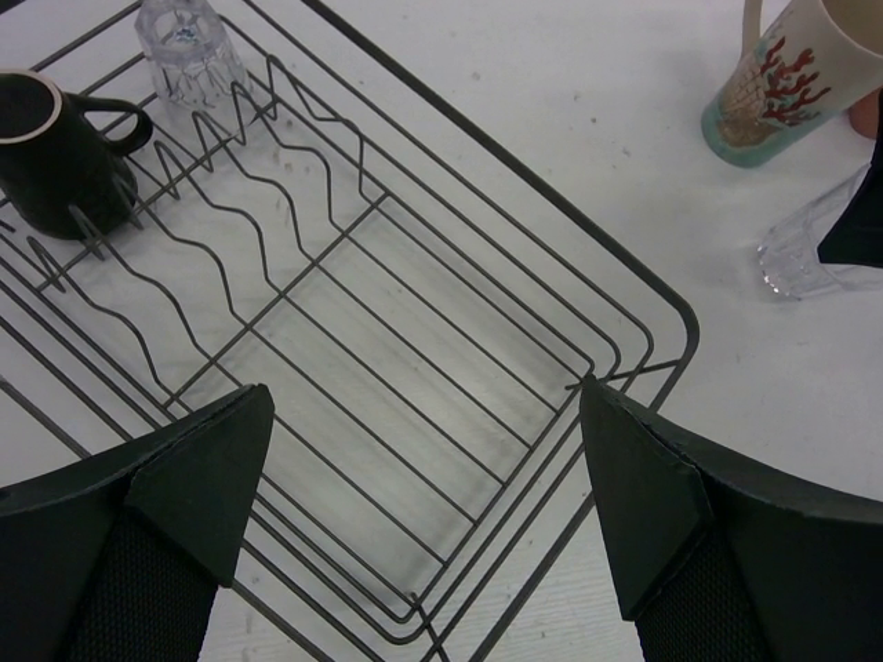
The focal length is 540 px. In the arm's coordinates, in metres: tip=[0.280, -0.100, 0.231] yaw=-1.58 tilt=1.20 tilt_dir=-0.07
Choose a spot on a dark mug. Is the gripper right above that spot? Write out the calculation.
Dark mug: pixel (60, 166)
Where the gripper would land: (381, 486)
Error right in the picture ~ -0.185 m
Error up in the picture ~ 0.158 m
Picture right, in the arm's axes = (cos(yaw), sin(yaw)) = (cos(-1.58), sin(-1.58)) = (-0.009, -1.000)
Picture up, in the arm's axes = (-sin(yaw), cos(yaw)) = (1.000, -0.009)
Move = error right * picture right + error up * picture up = -0.185 * (-0.009, -1.000) + 0.158 * (1.000, -0.009) = (0.160, 0.184) m
New position = tip + move = (0.280, -0.100) + (0.160, 0.184) = (0.440, 0.084) m
Distance to move = sqrt(0.160**2 + 0.184**2) = 0.244 m
Lined up (within 0.02 m)? 0.244 >= 0.02, so no
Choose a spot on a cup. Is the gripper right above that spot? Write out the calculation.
Cup: pixel (817, 61)
Where the gripper would land: (381, 486)
Error right in the picture ~ 0.278 m
Error up in the picture ~ 0.274 m
Picture right, in the arm's axes = (cos(yaw), sin(yaw)) = (cos(-1.58), sin(-1.58)) = (-0.009, -1.000)
Picture up, in the arm's axes = (-sin(yaw), cos(yaw)) = (1.000, -0.009)
Move = error right * picture right + error up * picture up = 0.278 * (-0.009, -1.000) + 0.274 * (1.000, -0.009) = (0.271, -0.280) m
New position = tip + move = (0.280, -0.100) + (0.271, -0.280) = (0.551, -0.380) m
Distance to move = sqrt(0.271**2 + (-0.280)**2) = 0.390 m
Lined up (within 0.02 m)? 0.390 >= 0.02, so no
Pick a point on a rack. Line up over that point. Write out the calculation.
Rack: pixel (329, 255)
Where the gripper would land: (381, 486)
Error right in the picture ~ -0.044 m
Error up in the picture ~ 0.159 m
Picture right, in the arm's axes = (cos(yaw), sin(yaw)) = (cos(-1.58), sin(-1.58)) = (-0.009, -1.000)
Picture up, in the arm's axes = (-sin(yaw), cos(yaw)) = (1.000, -0.009)
Move = error right * picture right + error up * picture up = -0.044 * (-0.009, -1.000) + 0.159 * (1.000, -0.009) = (0.159, 0.043) m
New position = tip + move = (0.280, -0.100) + (0.159, 0.043) = (0.439, -0.057) m
Distance to move = sqrt(0.159**2 + 0.043**2) = 0.165 m
Already lined up (within 0.02 m)? 0.165 >= 0.02, so no
